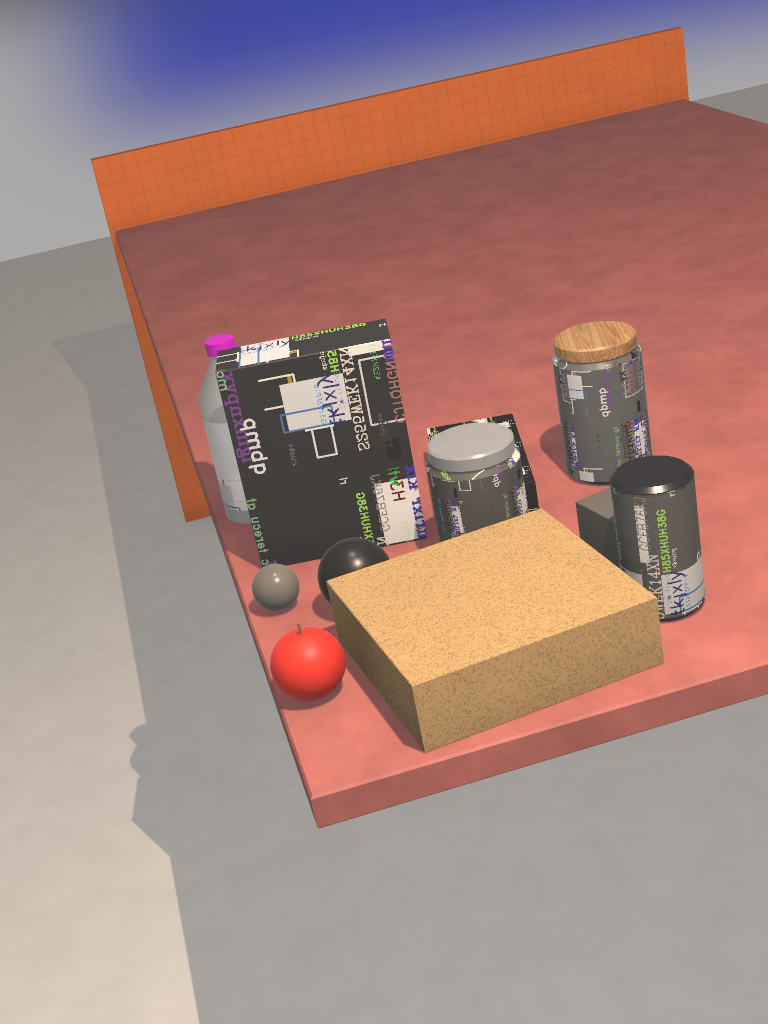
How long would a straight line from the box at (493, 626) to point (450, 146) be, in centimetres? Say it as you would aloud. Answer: One hundred ninety-seven centimetres
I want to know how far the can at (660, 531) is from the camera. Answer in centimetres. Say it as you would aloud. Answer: One hundred thirteen centimetres
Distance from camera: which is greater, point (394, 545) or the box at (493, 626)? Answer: Point (394, 545)
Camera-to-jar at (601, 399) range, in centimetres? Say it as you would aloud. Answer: One hundred thirty-seven centimetres
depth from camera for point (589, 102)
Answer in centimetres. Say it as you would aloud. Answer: Two hundred ninety-two centimetres
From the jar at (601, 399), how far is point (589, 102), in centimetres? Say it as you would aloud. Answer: One hundred seventy-three centimetres
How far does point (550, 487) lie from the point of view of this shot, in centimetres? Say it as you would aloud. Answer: One hundred forty-three centimetres
